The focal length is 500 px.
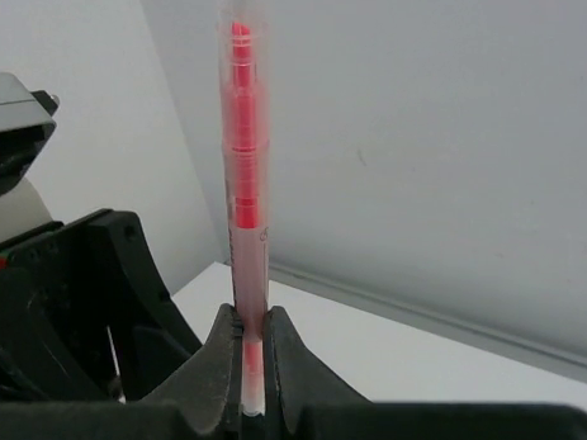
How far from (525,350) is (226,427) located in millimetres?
659

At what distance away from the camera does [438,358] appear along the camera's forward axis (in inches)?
24.50

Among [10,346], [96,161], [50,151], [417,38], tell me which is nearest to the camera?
[10,346]

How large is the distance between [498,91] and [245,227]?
0.495 m

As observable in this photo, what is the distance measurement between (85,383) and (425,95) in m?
0.522

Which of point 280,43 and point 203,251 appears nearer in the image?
point 280,43

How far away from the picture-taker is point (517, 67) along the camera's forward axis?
0.516 meters

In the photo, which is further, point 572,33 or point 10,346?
point 572,33

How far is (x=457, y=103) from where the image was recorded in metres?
0.573

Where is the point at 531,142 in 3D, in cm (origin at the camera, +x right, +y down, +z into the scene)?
(25.0, -8.1, 54.3)

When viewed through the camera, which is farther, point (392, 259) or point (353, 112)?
point (392, 259)

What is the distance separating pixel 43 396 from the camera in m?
0.151

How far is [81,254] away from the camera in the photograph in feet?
0.650

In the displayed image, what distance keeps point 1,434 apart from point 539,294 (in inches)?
26.62

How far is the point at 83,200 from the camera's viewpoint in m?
0.785

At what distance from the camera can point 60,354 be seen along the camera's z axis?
0.161 metres

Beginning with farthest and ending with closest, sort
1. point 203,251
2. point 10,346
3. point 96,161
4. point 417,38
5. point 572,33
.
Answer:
point 203,251 → point 96,161 → point 417,38 → point 572,33 → point 10,346

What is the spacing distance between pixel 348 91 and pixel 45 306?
1.767 ft

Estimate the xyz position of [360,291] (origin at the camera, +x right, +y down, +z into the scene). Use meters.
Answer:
(0.105, 0.113, 0.794)

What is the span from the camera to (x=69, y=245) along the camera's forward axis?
19.2 centimetres

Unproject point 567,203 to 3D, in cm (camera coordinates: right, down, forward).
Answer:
(29.2, -1.7, 55.1)

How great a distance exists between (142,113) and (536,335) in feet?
2.252

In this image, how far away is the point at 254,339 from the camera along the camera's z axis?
133 millimetres
